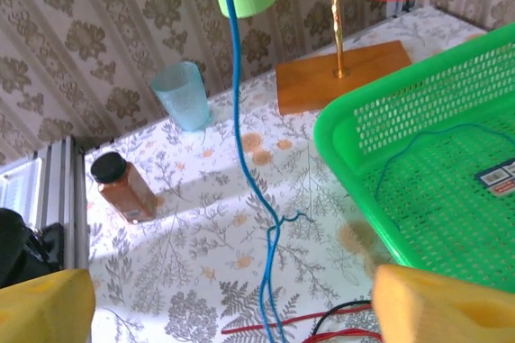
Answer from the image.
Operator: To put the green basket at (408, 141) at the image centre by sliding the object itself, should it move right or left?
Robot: Left.
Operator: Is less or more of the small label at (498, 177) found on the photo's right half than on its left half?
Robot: More.
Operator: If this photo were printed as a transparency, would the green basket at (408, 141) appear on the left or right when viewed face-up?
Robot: Right.
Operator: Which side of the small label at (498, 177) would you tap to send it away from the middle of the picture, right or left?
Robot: Left.
